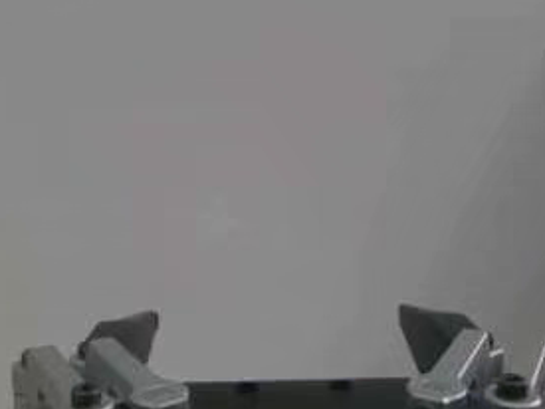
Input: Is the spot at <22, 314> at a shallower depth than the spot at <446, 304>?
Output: Yes.
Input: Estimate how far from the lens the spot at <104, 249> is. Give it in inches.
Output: That's 24.1 in.
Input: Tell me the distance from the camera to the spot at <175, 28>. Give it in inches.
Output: Looks like 24.4 in.
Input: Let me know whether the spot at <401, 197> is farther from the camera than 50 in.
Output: No.
